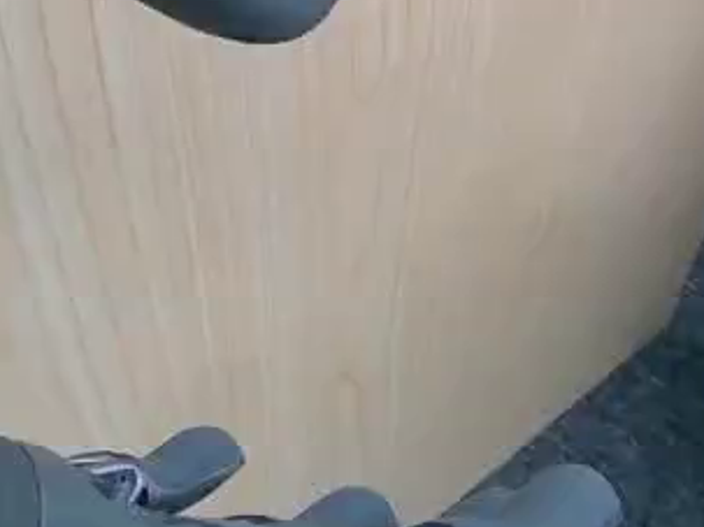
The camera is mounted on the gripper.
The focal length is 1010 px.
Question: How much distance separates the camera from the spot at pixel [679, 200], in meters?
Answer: approximately 0.749m

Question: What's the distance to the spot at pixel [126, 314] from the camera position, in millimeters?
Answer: approximately 376mm

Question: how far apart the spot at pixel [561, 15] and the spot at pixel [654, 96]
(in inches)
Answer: approximately 6.3in

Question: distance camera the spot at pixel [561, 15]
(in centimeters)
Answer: approximately 45.4cm

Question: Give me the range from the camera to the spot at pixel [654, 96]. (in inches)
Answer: approximately 23.2in

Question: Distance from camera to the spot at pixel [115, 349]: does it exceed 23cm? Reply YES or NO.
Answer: YES

